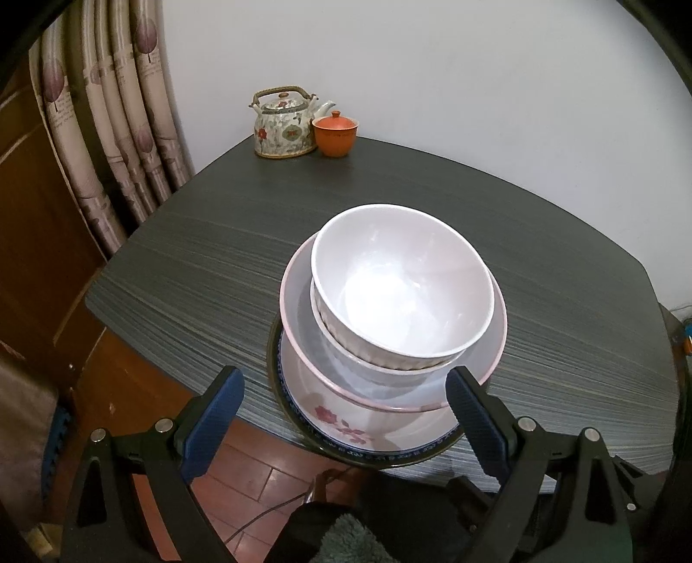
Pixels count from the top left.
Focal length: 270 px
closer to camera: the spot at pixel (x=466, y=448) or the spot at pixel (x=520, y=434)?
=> the spot at pixel (x=520, y=434)
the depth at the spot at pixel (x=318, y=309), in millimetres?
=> 143 millimetres
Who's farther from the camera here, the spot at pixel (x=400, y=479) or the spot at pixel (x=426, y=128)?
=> the spot at pixel (x=426, y=128)
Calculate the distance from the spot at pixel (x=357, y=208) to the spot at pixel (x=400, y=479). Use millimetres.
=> 210 millimetres
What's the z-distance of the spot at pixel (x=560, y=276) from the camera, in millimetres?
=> 310 millimetres
